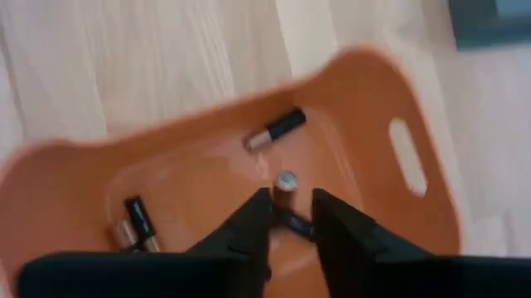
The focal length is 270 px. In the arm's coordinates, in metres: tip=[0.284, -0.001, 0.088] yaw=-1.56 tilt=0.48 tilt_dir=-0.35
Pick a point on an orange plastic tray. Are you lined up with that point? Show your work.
Orange plastic tray: at (183, 164)
Spot straight below the gripper: (257, 185)
Gap right in the image ≈ -0.053 m
Gap up in the image ≈ 0.016 m
Image right, in the arm's axes = (cos(yaw), sin(yaw)) = (cos(-1.56), sin(-1.56)) = (0.011, -1.000)
Image up, in the arm's axes = (-sin(yaw), cos(yaw)) = (1.000, 0.011)
Move = gap right * image right + gap up * image up = -0.053 * (0.011, -1.000) + 0.016 * (1.000, 0.011) = (0.015, 0.053) m
New position = tip + move = (0.284, -0.001) + (0.015, 0.053) = (0.299, 0.052) m
Distance to move = sqrt(0.015^2 + 0.053^2) = 0.055 m
Lined up (within 0.02 m)? 0.055 >= 0.02, so no
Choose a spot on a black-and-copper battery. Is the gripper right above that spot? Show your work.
Black-and-copper battery: at (292, 120)
Spot straight below the gripper: (257, 185)
Gap right in the image ≈ 0.026 m
Gap up in the image ≈ 0.049 m
Image right, in the arm's axes = (cos(yaw), sin(yaw)) = (cos(-1.56), sin(-1.56)) = (0.011, -1.000)
Image up, in the arm's axes = (-sin(yaw), cos(yaw)) = (1.000, 0.011)
Move = gap right * image right + gap up * image up = 0.026 * (0.011, -1.000) + 0.049 * (1.000, 0.011) = (0.049, -0.025) m
New position = tip + move = (0.284, -0.001) + (0.049, -0.025) = (0.333, -0.026) m
Distance to move = sqrt(0.049^2 + (-0.025)^2) = 0.055 m
Lined up (within 0.02 m)? 0.055 >= 0.02, so no
